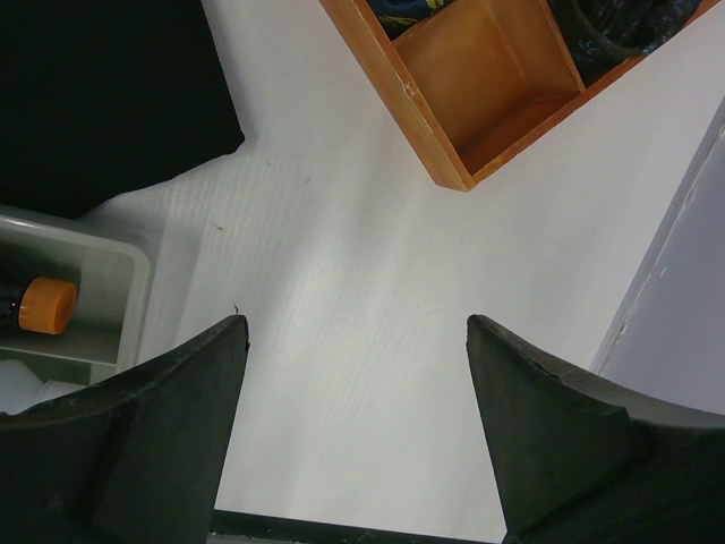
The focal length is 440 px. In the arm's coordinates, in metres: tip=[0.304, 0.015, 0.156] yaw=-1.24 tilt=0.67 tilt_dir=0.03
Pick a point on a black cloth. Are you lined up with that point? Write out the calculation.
Black cloth: at (117, 104)
Spot straight below the gripper: (306, 242)
Offset right in the picture ≈ -0.095 m
Offset up in the picture ≈ 0.079 m
Picture right, in the arm's axes = (cos(yaw), sin(yaw)) = (cos(-1.24), sin(-1.24)) = (0.325, -0.946)
Picture up, in the arm's axes = (-sin(yaw), cos(yaw)) = (0.946, 0.325)
Move = offset right × picture right + offset up × picture up = -0.095 × (0.325, -0.946) + 0.079 × (0.946, 0.325) = (0.044, 0.116) m
New position = tip + move = (0.304, 0.015) + (0.044, 0.116) = (0.348, 0.131) m
Length of the move = √(0.044² + 0.116²) = 0.124 m
Lined up (within 0.02 m)? 0.124 ≥ 0.02, so no
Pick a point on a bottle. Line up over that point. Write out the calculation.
Bottle: at (36, 303)
Spot straight below the gripper: (306, 242)
Offset right in the picture ≈ -0.142 m
Offset up in the picture ≈ -0.018 m
Picture right, in the arm's axes = (cos(yaw), sin(yaw)) = (cos(-1.24), sin(-1.24)) = (0.325, -0.946)
Picture up, in the arm's axes = (-sin(yaw), cos(yaw)) = (0.946, 0.325)
Move = offset right × picture right + offset up × picture up = -0.142 × (0.325, -0.946) + (-0.018) × (0.946, 0.325) = (-0.063, 0.128) m
New position = tip + move = (0.304, 0.015) + (-0.063, 0.128) = (0.241, 0.143) m
Length of the move = √((-0.063)² + 0.128²) = 0.143 m
Lined up to begin with (within 0.02 m)? 0.143 ≥ 0.02, so no
